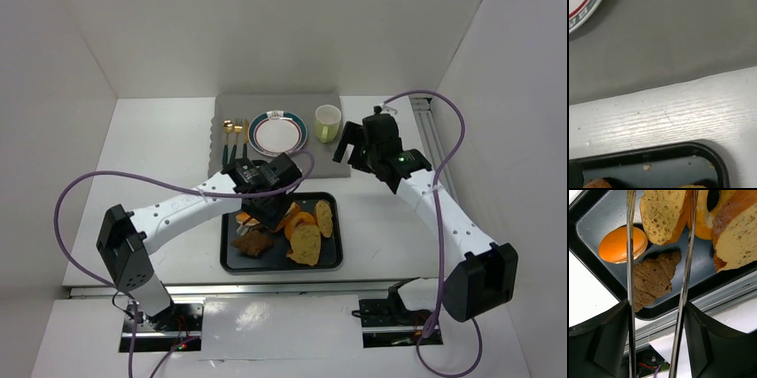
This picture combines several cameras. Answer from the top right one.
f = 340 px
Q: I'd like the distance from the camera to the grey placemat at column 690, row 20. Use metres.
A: Approx. 0.341 metres
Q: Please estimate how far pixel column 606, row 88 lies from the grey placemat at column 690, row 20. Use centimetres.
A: Approx. 11.8 centimetres
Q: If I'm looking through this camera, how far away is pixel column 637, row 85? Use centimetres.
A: Approx. 36.3 centimetres
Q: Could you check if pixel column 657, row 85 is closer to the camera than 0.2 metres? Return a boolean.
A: False
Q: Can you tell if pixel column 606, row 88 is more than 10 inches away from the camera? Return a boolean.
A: True
